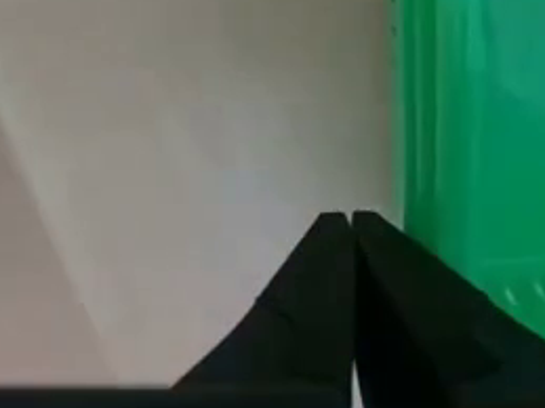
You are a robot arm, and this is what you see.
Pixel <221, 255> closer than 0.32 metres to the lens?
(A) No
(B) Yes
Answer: B
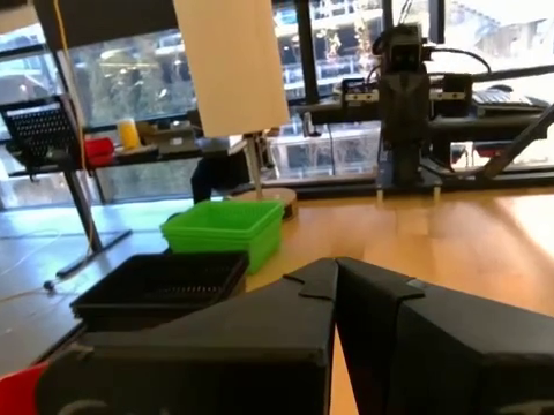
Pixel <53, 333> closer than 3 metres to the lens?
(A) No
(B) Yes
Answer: B
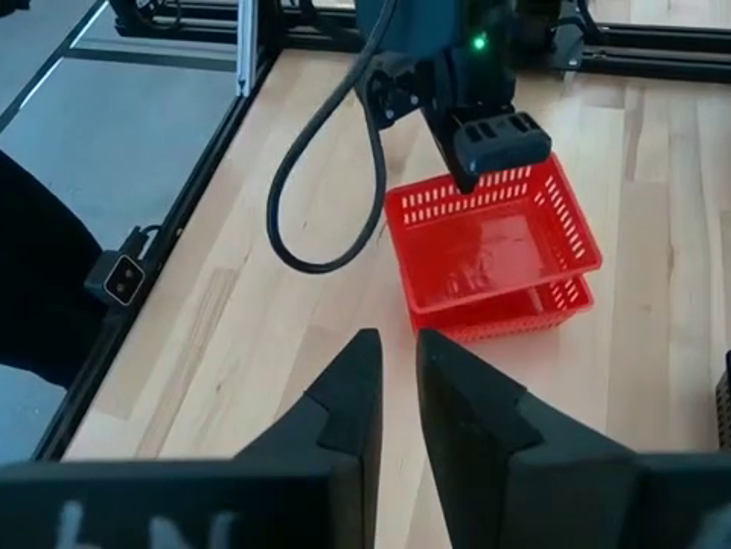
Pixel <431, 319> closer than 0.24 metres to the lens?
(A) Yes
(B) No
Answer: B
